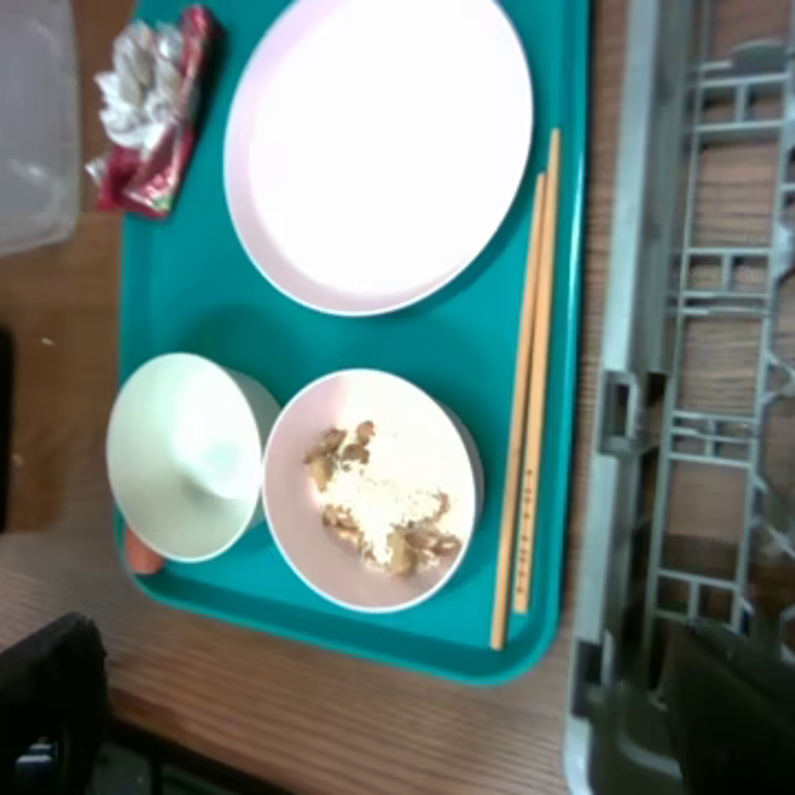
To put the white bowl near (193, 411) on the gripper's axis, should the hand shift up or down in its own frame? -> down
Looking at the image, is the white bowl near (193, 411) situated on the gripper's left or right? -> left
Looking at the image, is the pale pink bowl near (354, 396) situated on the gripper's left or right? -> left
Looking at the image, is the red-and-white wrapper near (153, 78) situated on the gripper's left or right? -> left
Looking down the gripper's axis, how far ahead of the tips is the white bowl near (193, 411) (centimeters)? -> 33.2
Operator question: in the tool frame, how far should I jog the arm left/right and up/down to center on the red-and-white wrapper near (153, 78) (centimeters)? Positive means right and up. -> [-14.5, 6.6]
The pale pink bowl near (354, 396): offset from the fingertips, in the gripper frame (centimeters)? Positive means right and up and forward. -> [-1.8, -8.9, 27.6]
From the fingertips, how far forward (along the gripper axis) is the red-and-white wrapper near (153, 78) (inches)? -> 16.0
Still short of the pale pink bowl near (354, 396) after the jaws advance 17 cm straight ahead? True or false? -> true
